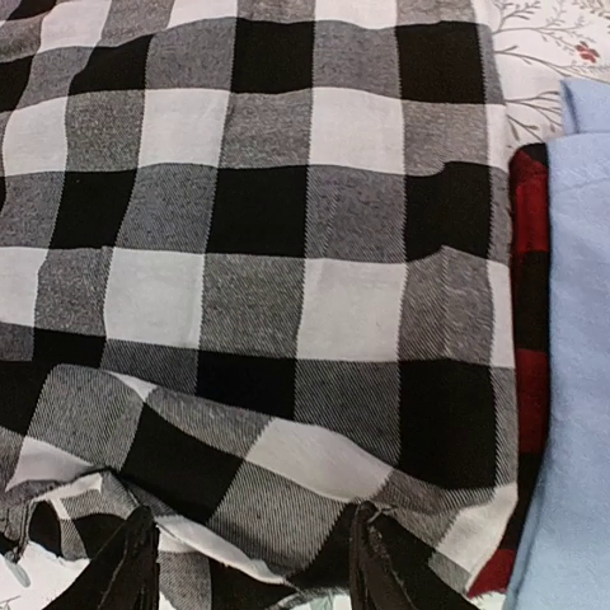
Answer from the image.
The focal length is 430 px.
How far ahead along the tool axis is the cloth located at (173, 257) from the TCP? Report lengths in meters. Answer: 0.104 m
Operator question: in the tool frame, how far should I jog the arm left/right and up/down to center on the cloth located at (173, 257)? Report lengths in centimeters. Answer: 3.1 cm to the left; 3.0 cm up
